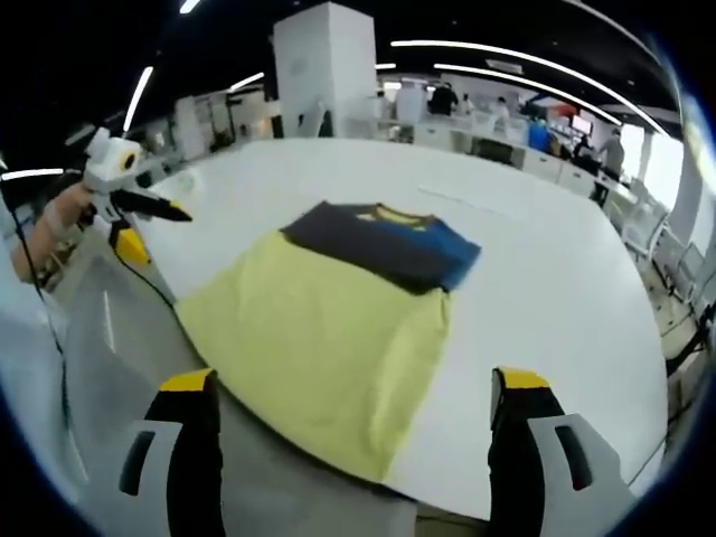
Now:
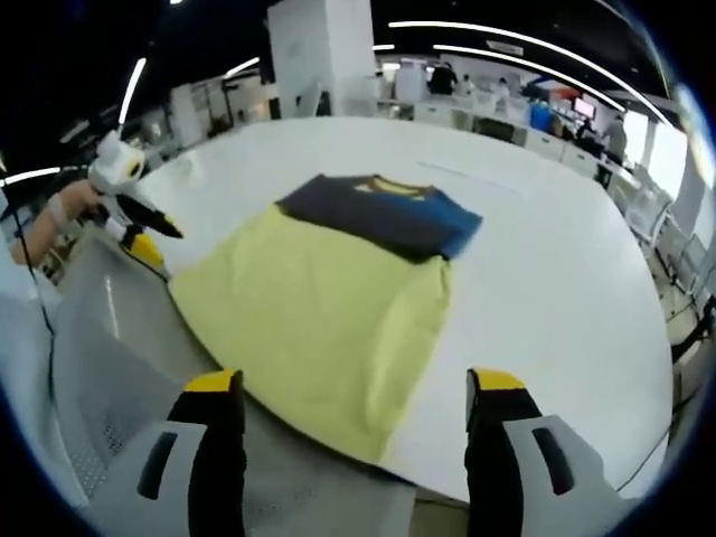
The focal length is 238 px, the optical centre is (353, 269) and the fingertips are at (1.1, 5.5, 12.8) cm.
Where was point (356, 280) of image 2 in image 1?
[359, 310]
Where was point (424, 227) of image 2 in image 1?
[425, 257]
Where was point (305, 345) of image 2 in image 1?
[310, 371]
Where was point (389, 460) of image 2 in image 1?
[392, 479]
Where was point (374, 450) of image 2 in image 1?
[377, 470]
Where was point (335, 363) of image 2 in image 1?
[339, 389]
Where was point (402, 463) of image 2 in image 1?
[404, 482]
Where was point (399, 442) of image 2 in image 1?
[401, 462]
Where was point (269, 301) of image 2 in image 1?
[274, 329]
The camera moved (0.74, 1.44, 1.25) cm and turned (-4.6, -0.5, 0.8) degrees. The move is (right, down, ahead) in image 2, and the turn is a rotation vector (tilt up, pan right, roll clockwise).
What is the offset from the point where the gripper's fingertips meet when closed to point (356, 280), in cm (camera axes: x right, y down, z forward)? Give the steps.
Match in image 1: (359, 310)
Lens distortion: too large to triangulate
Depth ≈ 27.9 cm
Right of the camera = (x - centre x) * depth / focal length = (356 - 353) * 27.9 / 238 = 0.4 cm
Down from the camera = (y - centre y) * depth / focal length = (280 - 269) * 27.9 / 238 = 1.3 cm
From the fingertips = (right, down, depth) - fingertips = (0.4, 1.3, 27.9) - (1.1, 5.5, 12.8) = (-0.7, -4.2, 15.1) cm
Between the fingers? no
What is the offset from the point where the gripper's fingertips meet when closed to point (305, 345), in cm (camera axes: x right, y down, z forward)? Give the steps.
Match in image 1: (310, 371)
Lens distortion: too large to triangulate
Depth ≈ 22.2 cm
Right of the camera ≈ -4.7 cm
Down from the camera ≈ 7.4 cm
From the fingertips = (right, down, depth) - fingertips = (-4.7, 7.4, 22.2) - (1.1, 5.5, 12.8) = (-5.8, 1.9, 9.4) cm
Between the fingers? no
